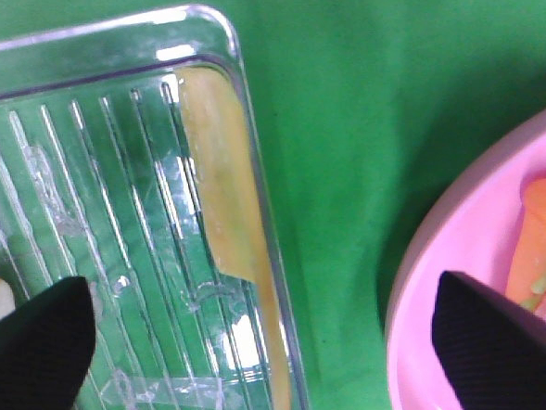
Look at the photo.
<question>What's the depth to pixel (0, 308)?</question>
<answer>0.173 m.</answer>
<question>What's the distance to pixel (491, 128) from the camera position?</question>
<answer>0.173 m.</answer>
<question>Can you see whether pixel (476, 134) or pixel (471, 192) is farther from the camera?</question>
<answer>Pixel (476, 134).</answer>
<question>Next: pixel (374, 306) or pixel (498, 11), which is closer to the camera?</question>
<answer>Pixel (498, 11).</answer>
